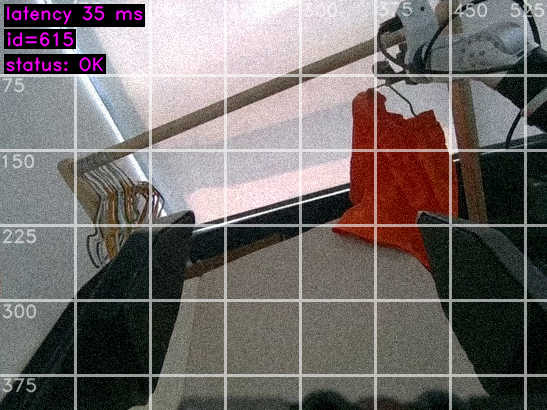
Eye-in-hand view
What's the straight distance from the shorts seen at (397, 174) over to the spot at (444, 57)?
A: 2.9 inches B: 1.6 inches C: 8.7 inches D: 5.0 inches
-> C
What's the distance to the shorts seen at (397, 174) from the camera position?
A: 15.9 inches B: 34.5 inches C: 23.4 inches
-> C
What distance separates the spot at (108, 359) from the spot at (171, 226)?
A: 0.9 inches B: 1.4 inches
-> B
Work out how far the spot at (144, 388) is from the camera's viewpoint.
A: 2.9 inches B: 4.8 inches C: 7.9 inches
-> A
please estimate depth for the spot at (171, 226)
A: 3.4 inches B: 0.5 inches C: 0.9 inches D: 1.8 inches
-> A
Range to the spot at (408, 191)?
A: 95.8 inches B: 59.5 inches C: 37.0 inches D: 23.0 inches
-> D
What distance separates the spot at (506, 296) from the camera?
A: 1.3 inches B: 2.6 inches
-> B
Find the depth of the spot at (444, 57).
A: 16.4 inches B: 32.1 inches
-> A
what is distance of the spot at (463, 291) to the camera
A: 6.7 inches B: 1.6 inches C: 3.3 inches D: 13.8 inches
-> C
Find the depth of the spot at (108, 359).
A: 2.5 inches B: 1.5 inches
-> A
